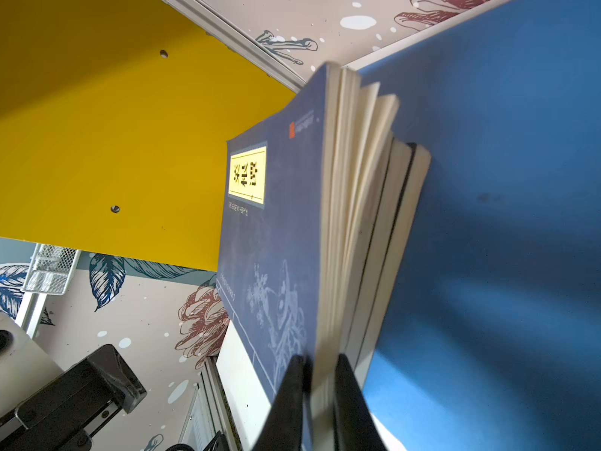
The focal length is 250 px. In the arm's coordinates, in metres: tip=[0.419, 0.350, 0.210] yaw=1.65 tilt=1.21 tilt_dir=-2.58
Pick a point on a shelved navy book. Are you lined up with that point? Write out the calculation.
Shelved navy book: at (323, 185)
Where the gripper would land if lowered straight down: (396, 367)
Error right in the picture: about 0.033 m (measured parallel to the ground, though from here the point appears left of the landing spot)
Error up in the picture: about 0.049 m
Picture right, in the arm's axes = (cos(yaw), sin(yaw)) = (cos(1.65), sin(1.65)) = (-0.079, 0.997)
Picture up, in the arm's axes = (-sin(yaw), cos(yaw)) = (-0.997, -0.079)
Move = error right * picture right + error up * picture up = 0.033 * (-0.079, 0.997) + 0.049 * (-0.997, -0.079) = (-0.051, 0.029) m
Target = tip + move = (0.419, 0.350) + (-0.051, 0.029) = (0.368, 0.379) m
Distance to move = sqrt((-0.051)^2 + 0.029^2) = 0.059 m
Lined up (within 0.02 m)? 0.059 >= 0.02, so no
